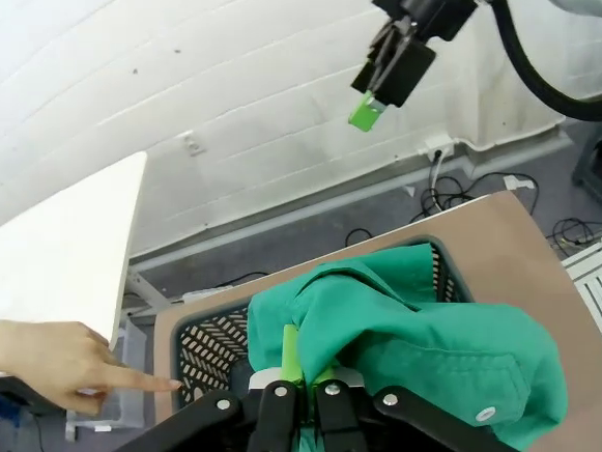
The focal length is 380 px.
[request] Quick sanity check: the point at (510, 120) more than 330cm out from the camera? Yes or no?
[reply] No
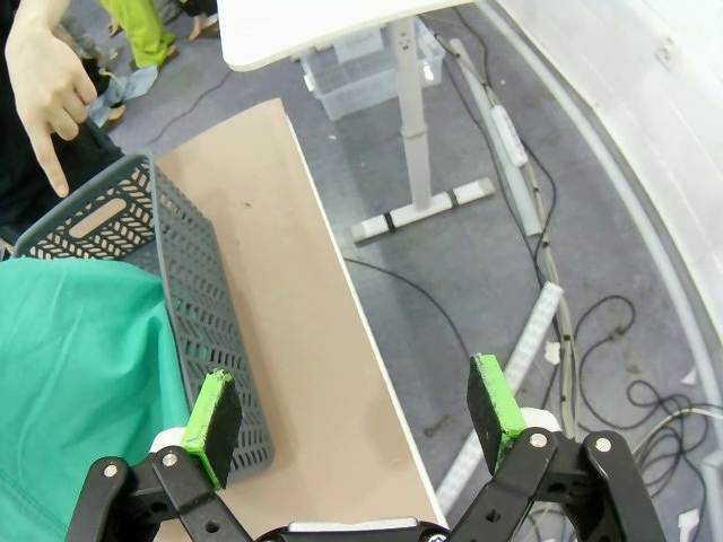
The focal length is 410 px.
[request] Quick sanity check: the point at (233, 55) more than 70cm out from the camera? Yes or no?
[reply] No
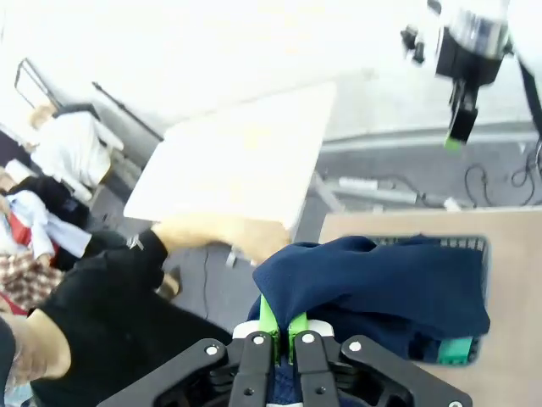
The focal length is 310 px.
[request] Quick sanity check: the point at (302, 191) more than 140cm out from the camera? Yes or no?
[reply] No
